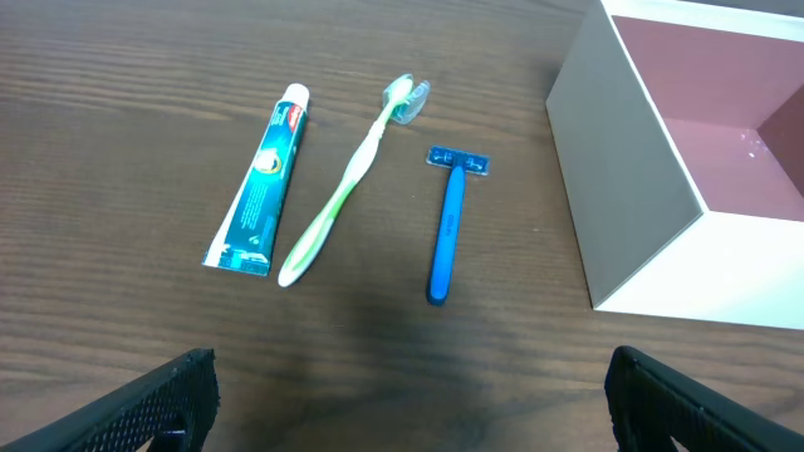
For the toothpaste at (241, 249) to be centred across the width of the image, it must move to the right.
Moving the blue razor at (465, 162) over to the toothpaste at (241, 249) requires a horizontal shift in the frame to the left.
The vertical direction in the picture that takes the toothpaste at (241, 249) to the blue razor at (465, 162) is up.
